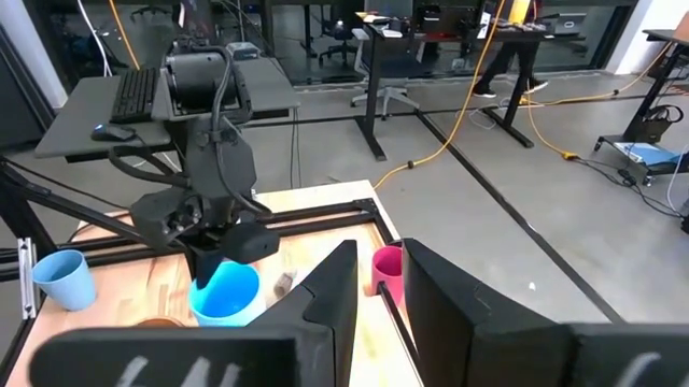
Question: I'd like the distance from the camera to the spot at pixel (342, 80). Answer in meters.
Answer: 4.33 metres

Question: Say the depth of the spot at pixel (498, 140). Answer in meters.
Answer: 3.32 metres

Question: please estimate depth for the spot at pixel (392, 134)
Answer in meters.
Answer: 3.30 metres

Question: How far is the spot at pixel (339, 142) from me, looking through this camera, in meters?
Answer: 3.14 metres

